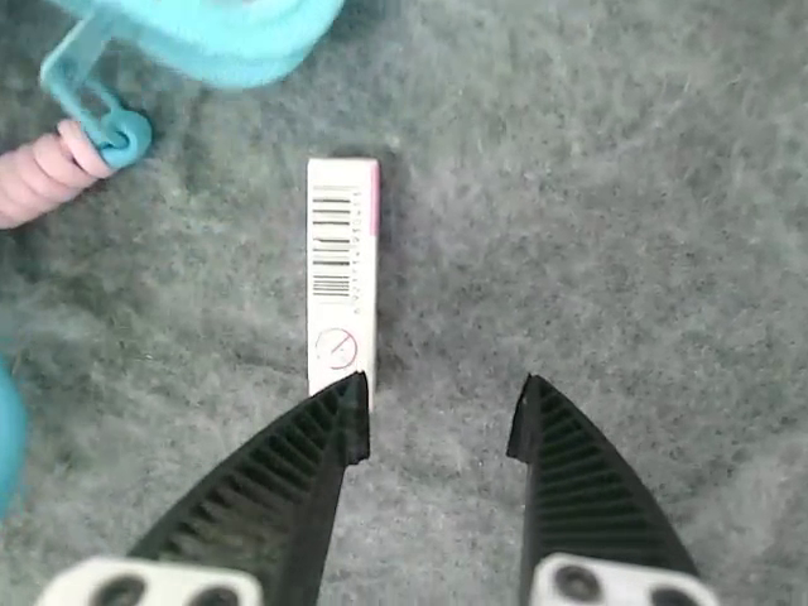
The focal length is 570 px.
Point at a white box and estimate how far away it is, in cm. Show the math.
Position in the image: (342, 272)
Endpoints: (307, 284), (376, 284)
Span in the image = 376 - 307 = 69 px
True span ≈ 1.7 cm
Distance from the camera = focal length * true span / span in the image = 570 * 1.7 / 69 = 14.0 cm
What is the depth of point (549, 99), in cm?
14.5
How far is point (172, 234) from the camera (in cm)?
15.0
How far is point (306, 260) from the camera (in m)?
0.151
